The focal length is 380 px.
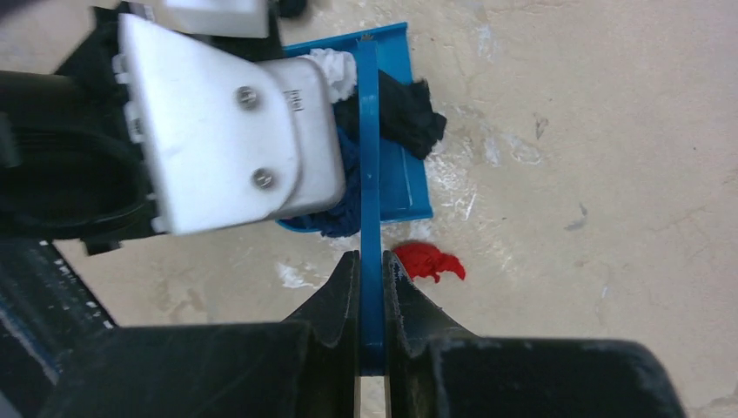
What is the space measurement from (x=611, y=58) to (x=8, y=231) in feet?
1.032

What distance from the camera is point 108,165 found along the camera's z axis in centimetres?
13.0

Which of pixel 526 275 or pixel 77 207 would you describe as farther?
pixel 526 275

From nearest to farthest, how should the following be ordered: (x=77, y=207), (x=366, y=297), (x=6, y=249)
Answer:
(x=366, y=297) < (x=77, y=207) < (x=6, y=249)

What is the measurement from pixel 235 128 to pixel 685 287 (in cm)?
31.4

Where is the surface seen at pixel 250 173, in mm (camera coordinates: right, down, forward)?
(-31, -10, 92)

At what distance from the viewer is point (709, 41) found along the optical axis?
9.38 inches

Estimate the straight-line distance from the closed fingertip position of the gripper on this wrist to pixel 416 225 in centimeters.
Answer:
12.5

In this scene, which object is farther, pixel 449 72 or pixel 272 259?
pixel 272 259

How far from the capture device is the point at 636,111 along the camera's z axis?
0.811ft

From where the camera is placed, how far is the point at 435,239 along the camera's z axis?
26.9 centimetres

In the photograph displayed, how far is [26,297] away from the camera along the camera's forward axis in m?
0.290

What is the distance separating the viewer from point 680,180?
252mm

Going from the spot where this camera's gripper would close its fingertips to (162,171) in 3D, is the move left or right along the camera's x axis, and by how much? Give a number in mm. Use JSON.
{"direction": "left", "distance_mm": 49}

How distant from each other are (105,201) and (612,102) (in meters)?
0.285

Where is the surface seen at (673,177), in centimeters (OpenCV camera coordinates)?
(20.1, -2.5, 25.2)

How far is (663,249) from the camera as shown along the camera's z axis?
10.24 inches

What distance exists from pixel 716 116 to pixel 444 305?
0.219 meters

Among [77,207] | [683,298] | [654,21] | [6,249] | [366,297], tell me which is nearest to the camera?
[366,297]

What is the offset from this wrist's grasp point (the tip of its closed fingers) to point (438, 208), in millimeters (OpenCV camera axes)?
(45, -30, 117)

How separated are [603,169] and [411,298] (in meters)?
0.219

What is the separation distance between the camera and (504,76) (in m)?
0.249

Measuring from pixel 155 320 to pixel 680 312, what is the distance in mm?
390

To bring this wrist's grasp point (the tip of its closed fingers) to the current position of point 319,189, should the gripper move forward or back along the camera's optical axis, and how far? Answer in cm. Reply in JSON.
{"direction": "back", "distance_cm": 4.8}

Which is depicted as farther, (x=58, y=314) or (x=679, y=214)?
(x=58, y=314)

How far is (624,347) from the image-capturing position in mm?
35

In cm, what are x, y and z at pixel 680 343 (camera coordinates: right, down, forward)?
(22.0, 9.3, 27.0)
